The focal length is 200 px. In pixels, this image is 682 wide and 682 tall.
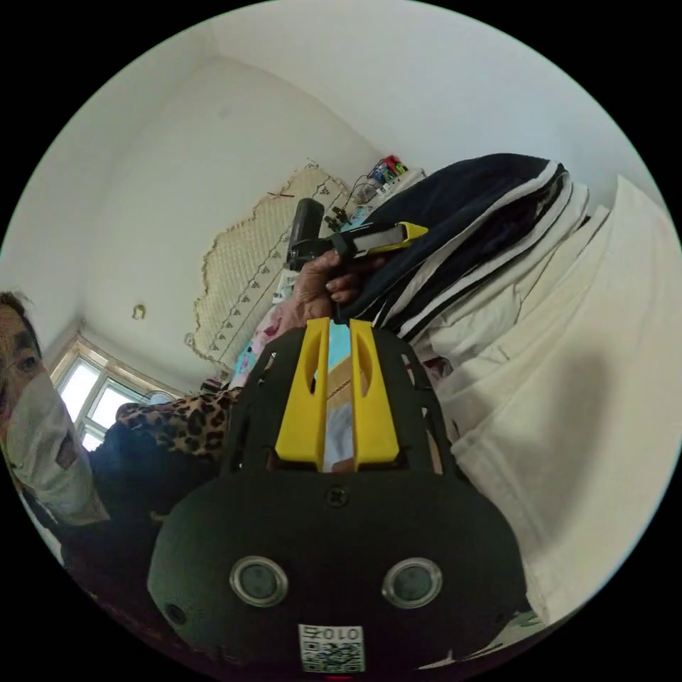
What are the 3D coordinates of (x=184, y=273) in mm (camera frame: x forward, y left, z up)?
(1551, 1609, 768)

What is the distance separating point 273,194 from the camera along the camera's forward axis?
1.396 metres

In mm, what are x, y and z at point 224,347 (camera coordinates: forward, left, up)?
(2015, 1342, 15)

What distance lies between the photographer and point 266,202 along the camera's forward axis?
1.424m

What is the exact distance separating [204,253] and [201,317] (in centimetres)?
68.0

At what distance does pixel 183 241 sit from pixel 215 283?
0.569 m

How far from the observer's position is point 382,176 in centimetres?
149.6

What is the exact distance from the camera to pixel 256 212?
1.444 metres

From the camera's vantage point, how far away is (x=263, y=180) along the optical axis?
1.314 metres

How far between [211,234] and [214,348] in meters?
1.223

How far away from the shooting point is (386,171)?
4.805 feet

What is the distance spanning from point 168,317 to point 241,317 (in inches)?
37.93

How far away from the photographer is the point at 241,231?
4.931 ft

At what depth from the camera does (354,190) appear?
1.559 metres

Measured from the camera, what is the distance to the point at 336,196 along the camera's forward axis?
150.9 cm

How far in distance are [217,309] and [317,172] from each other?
1.662 metres

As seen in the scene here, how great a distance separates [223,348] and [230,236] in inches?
47.03

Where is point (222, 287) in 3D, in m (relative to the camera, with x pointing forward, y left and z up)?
(1.703, 1.197, 0.609)
